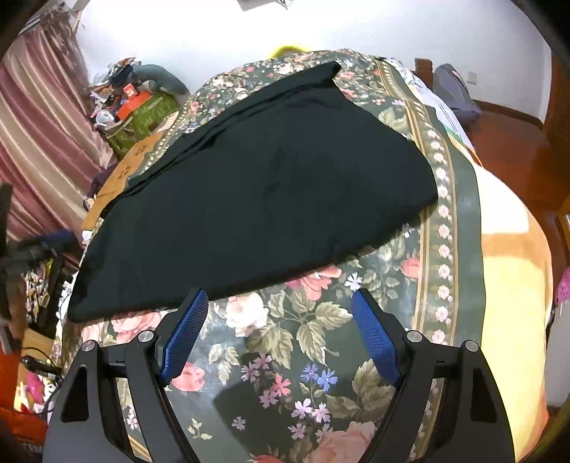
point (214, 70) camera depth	123 centimeters
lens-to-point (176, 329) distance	8 centimeters
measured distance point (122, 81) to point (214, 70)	74 centimeters
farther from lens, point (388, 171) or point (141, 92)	point (141, 92)
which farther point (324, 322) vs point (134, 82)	point (134, 82)
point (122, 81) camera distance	102 centimeters
